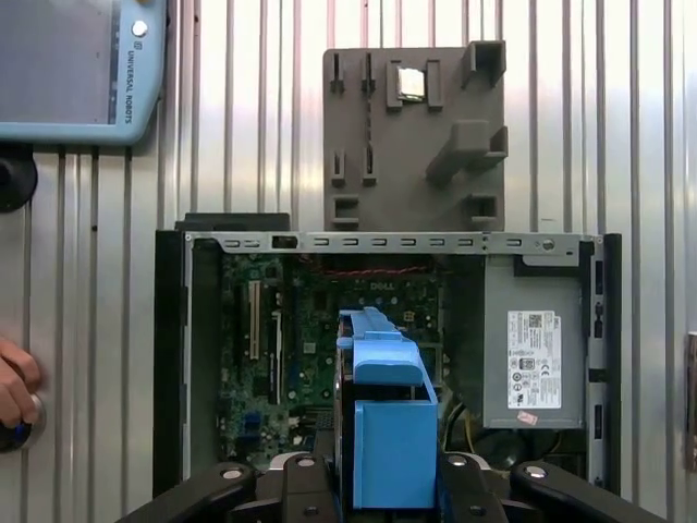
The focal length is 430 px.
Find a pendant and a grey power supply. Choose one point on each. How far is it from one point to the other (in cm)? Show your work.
Pendant: pixel (76, 64), depth ≈ 48.2 cm
Grey power supply: pixel (533, 348), depth ≈ 34.3 cm
Difference in the image plane ≈ 53.9 cm
Depth difference = 48.2 − 34.3 = 13.9 cm
Total distance = √(difference in the image plane² + depth difference²) = √(53.9² + 13.9²) = 55.7 cm
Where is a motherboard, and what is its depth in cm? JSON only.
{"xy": [328, 327], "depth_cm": 48.5}
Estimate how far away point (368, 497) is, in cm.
10.6
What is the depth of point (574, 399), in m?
0.341
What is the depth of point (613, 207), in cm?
50.3
